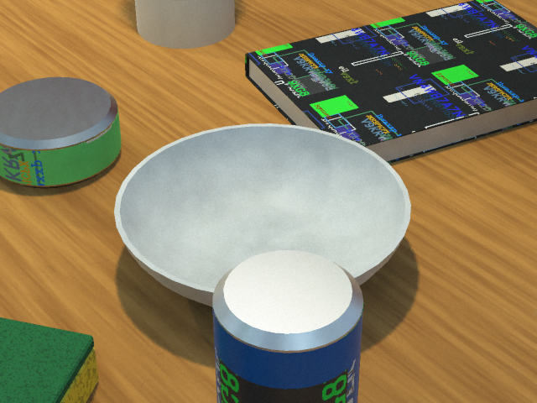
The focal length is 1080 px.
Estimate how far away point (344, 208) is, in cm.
62.6
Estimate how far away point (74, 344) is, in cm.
50.8
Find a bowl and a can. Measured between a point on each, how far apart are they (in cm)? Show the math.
Bowl: pixel (258, 204), depth ≈ 64.1 cm
Can: pixel (57, 132), depth ≈ 65.1 cm
Offset across the image ≈ 12.9 cm
Depth offset = 65.1 - 64.1 = 1.0 cm
Total distance = sqrt(offset across the image^2 + depth offset^2) = sqrt(12.9^2 + 1.0^2) = 12.9 cm
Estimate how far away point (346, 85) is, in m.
0.728
